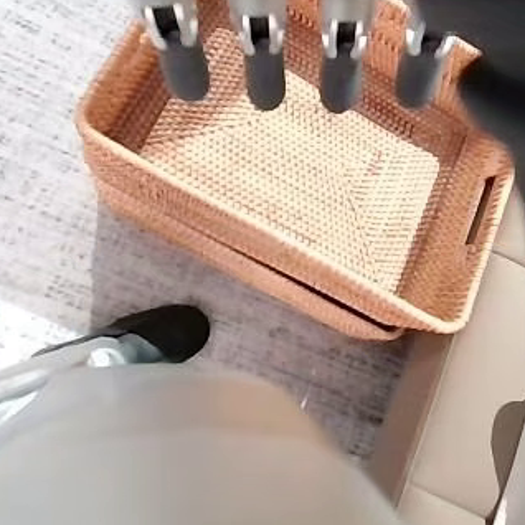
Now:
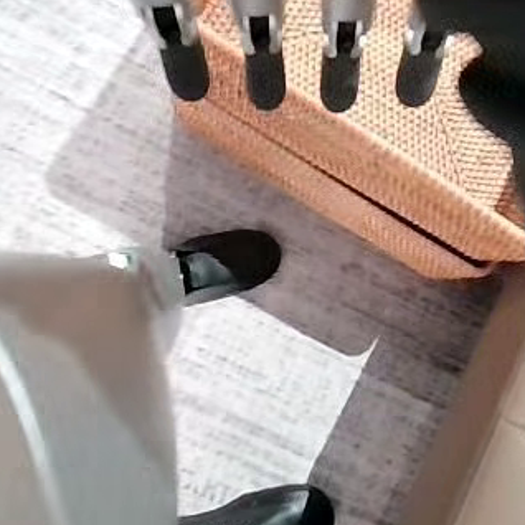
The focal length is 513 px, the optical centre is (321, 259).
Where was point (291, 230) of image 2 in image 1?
[219, 301]
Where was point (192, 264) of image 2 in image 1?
[122, 345]
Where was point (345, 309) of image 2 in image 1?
[275, 373]
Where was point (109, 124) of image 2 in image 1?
[33, 212]
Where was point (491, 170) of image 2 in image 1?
[396, 241]
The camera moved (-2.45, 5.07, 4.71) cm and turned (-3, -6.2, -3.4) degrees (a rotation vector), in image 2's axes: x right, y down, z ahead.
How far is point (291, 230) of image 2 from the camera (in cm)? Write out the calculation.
Same point in image 1: (219, 301)
Lens distortion: small
Without the rotation = (219, 301) rotated by (3, 6.2, 3.4) degrees = (274, 269)
Shift in y = 269 - 230 = 39 px
Pixels from centre = 269 - 259 = 10 px
Depth = (focal length × move down - pixels from centre × move ahead) / shift = (513 × 5.07 - 10 × 4.71) / 39 = (2600.91 - 47.1) / 39 = 2553.81 / 39 = 65.5 cm
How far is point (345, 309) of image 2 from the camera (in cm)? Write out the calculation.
Same point in image 1: (275, 373)
Lens distortion: small
Without the rotation = (275, 373) rotated by (3, 6.2, 3.4) degrees = (325, 343)
Shift in y = 343 - 309 = 34 px
Pixels from centre = 343 - 259 = 84 px
Depth = (focal length × move down - pixels from centre × move ahead) / shift = (513 × 5.07 - 84 × 4.71) / 34 = (2600.91 - 395.64) / 34 = 2205.27 / 34 = 64.9 cm
